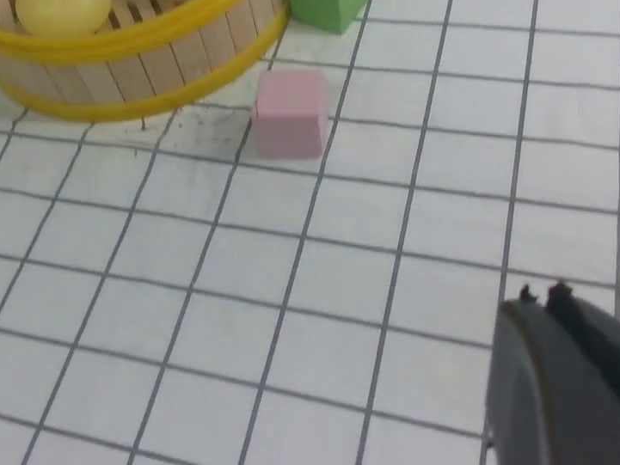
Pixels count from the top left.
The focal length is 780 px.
[request] Compared to 6 centimeters, is the pink cube wider?
1: Yes 2: No
[reply] 2
